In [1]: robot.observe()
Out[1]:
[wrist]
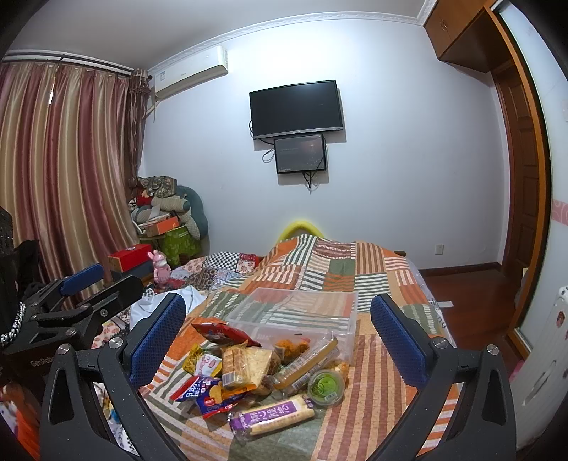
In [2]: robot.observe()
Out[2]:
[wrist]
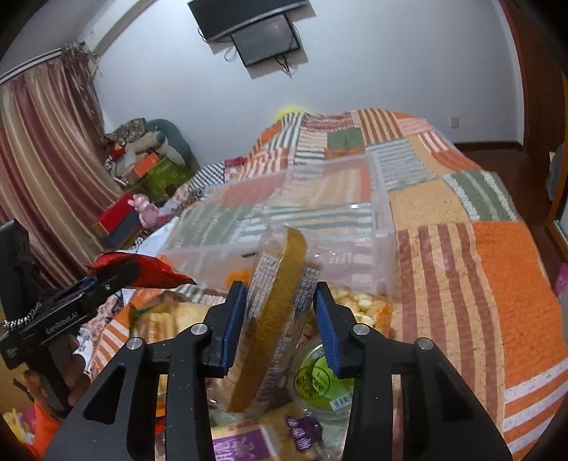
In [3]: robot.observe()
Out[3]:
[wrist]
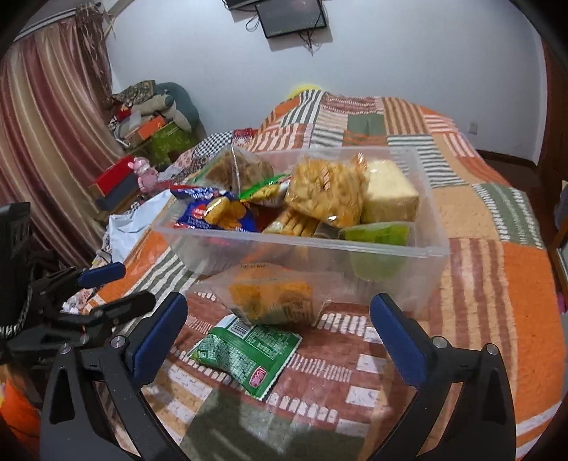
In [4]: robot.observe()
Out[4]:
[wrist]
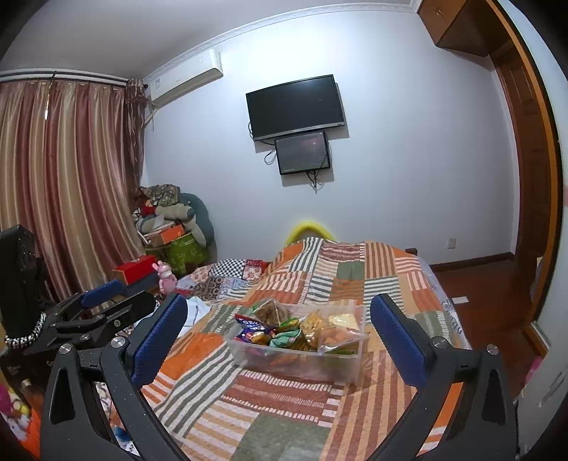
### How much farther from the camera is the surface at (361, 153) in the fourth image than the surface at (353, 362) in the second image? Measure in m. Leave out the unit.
1.42

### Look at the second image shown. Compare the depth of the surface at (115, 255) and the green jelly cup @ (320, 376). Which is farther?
surface at (115, 255)

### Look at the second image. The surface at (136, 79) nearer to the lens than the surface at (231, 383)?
no

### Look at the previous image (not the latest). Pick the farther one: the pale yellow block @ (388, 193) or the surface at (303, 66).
surface at (303, 66)

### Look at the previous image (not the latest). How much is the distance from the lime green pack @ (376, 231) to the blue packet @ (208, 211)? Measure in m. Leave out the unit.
0.14

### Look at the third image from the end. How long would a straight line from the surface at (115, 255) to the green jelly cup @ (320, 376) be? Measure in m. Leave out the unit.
0.18

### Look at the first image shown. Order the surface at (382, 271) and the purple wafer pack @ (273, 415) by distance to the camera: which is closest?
purple wafer pack @ (273, 415)

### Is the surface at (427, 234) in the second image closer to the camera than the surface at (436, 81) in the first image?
yes

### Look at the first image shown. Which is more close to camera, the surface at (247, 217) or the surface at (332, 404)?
surface at (332, 404)

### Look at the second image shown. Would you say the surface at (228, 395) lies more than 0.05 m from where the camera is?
yes

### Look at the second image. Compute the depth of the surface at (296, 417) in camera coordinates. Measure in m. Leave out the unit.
0.10

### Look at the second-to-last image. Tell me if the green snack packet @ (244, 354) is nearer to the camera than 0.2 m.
yes

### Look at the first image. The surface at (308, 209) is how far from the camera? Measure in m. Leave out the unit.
1.77

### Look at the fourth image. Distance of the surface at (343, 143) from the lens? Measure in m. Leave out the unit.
1.50

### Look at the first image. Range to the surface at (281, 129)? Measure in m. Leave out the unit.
1.57

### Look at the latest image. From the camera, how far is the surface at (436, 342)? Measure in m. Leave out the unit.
0.06

